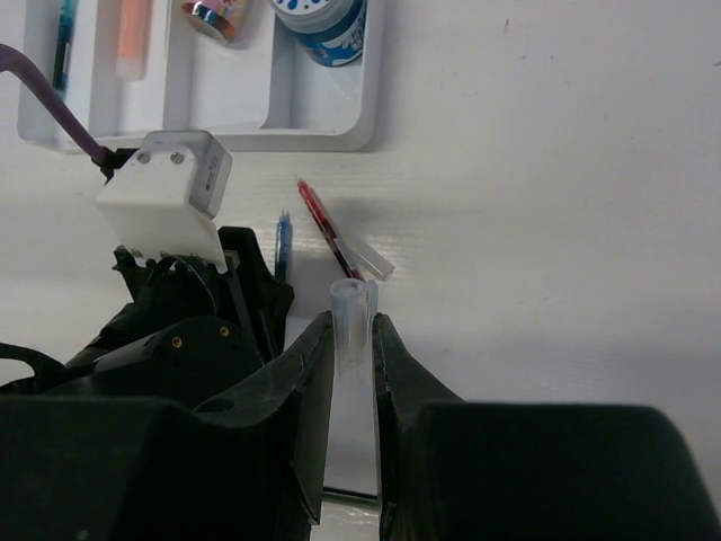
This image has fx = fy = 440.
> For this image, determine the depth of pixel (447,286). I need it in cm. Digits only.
33.8
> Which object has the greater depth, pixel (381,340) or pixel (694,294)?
pixel (694,294)
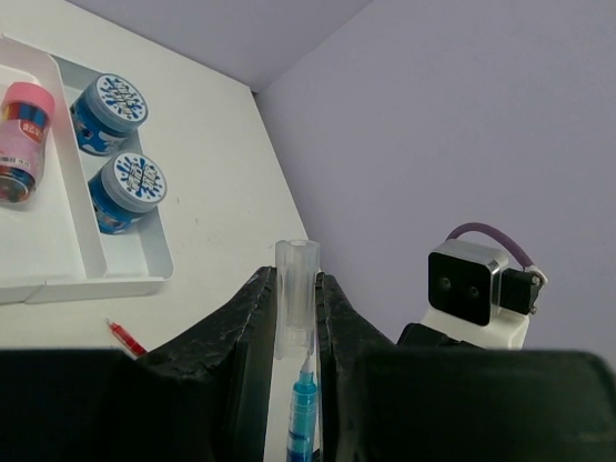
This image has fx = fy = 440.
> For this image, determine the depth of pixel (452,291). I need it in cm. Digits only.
25.7
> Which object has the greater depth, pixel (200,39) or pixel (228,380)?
pixel (200,39)
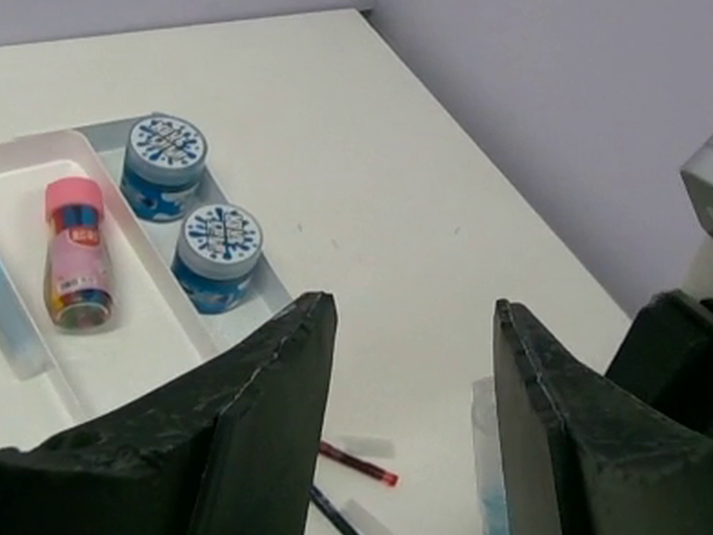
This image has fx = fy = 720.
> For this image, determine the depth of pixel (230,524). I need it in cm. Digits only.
8.6
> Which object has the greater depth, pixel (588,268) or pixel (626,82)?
pixel (588,268)
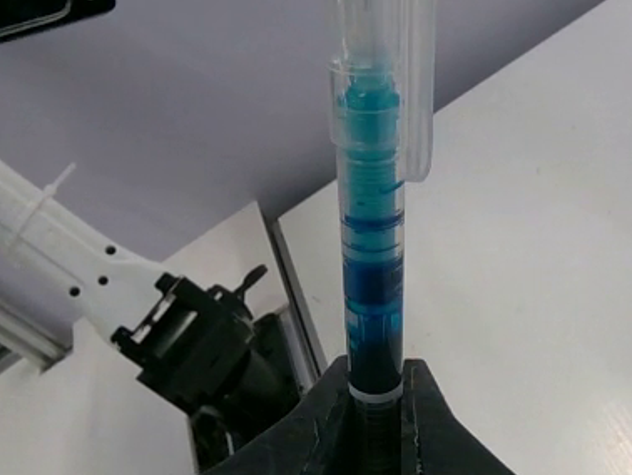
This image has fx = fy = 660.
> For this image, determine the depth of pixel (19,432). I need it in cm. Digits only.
74.9
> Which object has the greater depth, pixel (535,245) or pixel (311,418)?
pixel (535,245)
